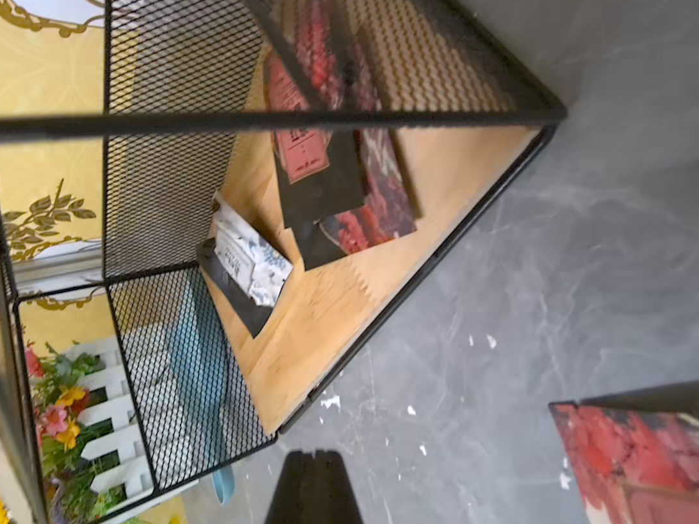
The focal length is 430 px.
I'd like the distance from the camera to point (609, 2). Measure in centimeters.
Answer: Roughly 12.7 centimeters from the viewpoint.
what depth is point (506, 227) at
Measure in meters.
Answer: Around 0.165 meters.
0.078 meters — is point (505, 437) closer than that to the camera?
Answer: No
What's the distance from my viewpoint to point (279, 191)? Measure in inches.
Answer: 9.7 inches from the camera.
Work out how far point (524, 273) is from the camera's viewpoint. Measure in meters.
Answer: Roughly 0.163 meters from the viewpoint.
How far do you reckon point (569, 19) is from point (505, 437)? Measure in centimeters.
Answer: ~14.2 centimeters
